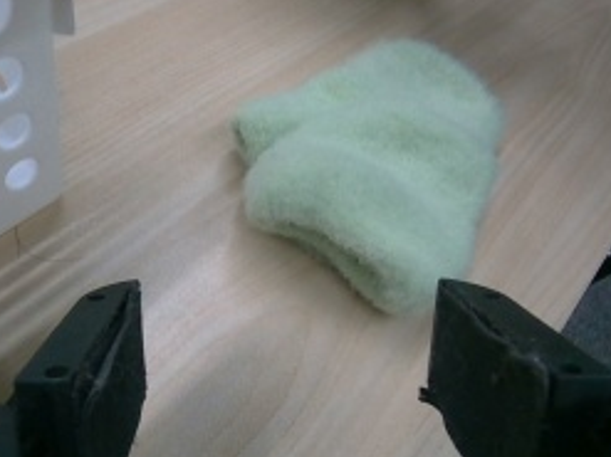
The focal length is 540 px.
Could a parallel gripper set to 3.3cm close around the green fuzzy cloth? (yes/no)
No
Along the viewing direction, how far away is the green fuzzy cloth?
Approx. 16.9cm
